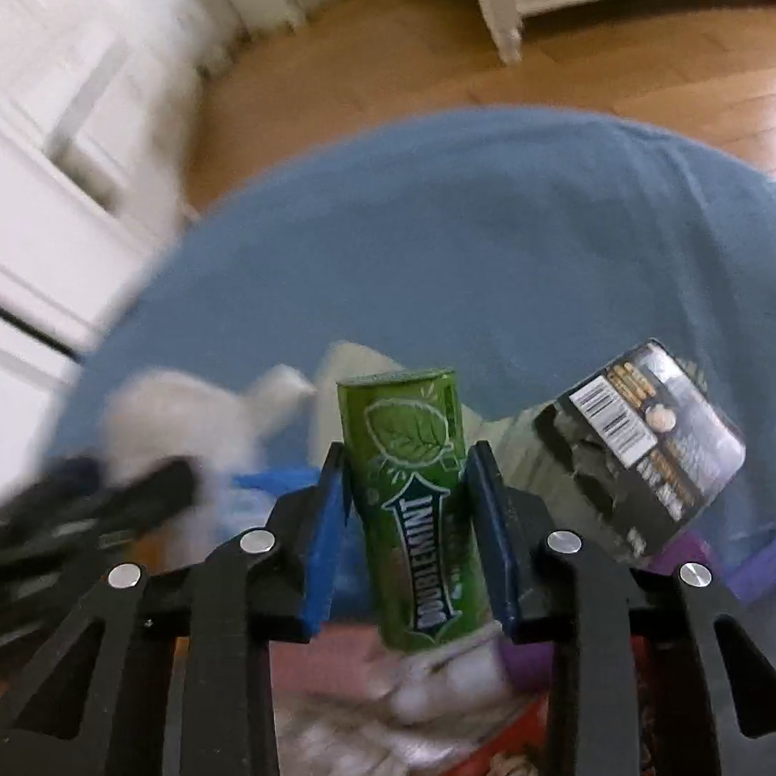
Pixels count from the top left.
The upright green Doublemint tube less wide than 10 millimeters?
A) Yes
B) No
B) No
